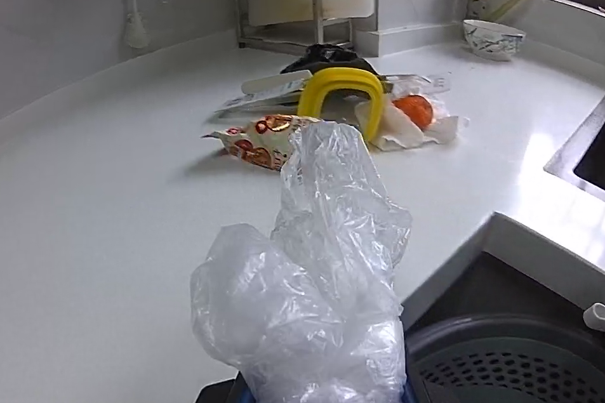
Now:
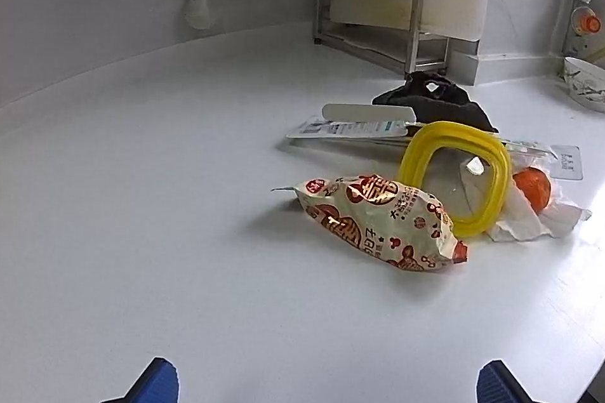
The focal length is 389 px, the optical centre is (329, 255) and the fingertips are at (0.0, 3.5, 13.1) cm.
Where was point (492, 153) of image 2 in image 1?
[369, 84]
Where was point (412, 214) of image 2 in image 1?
[308, 134]
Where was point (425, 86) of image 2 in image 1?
[322, 54]
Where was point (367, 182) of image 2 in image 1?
[270, 118]
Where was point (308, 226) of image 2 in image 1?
[234, 164]
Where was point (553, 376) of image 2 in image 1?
[440, 234]
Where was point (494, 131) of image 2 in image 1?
[371, 70]
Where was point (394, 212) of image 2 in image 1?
[292, 134]
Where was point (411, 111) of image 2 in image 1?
[308, 72]
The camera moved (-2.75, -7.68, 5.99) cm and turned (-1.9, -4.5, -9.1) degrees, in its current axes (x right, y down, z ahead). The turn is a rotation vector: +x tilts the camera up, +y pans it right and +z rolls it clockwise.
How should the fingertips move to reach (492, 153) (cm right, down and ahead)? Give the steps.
Match in image 1: (369, 84)
Lens distortion: too large to triangulate
Depth by eye: about 22.9 cm
Right of the camera: about 10.5 cm
Down from the camera: about -6.6 cm
From the fingertips = (right, down, depth) - fingertips = (10.5, -6.6, 22.9) - (0.0, 3.5, 13.1) = (10.5, -10.1, 9.8) cm
Between the fingers? no
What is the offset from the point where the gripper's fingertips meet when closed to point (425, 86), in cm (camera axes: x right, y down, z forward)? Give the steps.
Match in image 1: (322, 54)
Lens distortion: too large to triangulate
Depth by eye: about 30.7 cm
Right of the camera: about 8.3 cm
Down from the camera: about -14.6 cm
From the fingertips = (right, down, depth) - fingertips = (8.3, -14.6, 30.7) - (0.0, 3.5, 13.1) = (8.3, -18.1, 17.6) cm
Between the fingers? no
